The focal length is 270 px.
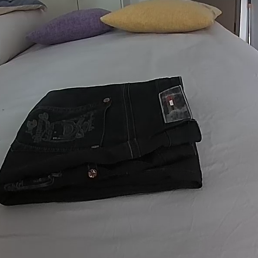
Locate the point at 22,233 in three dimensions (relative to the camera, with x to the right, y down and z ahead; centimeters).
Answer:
(-12.7, 11.2, 27.4)

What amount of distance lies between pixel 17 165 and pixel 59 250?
131 mm

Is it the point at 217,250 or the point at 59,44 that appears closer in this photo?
the point at 217,250

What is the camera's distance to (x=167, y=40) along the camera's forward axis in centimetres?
95.2

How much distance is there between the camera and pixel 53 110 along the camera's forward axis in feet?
1.474

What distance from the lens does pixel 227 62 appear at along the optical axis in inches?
25.81

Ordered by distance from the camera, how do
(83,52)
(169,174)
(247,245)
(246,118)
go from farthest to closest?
1. (83,52)
2. (246,118)
3. (169,174)
4. (247,245)

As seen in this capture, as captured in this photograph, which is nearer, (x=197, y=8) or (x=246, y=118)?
(x=246, y=118)

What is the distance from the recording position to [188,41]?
0.897 meters

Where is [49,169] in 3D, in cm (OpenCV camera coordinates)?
(-9.3, 4.5, 30.3)

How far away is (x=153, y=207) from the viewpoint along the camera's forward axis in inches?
10.92

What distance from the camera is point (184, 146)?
31.7 cm

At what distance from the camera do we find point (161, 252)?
0.742 feet

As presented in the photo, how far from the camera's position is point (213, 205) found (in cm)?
26.2

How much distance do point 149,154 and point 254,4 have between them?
3.231 meters

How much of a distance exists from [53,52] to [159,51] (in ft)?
1.612

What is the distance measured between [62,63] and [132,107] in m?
0.543

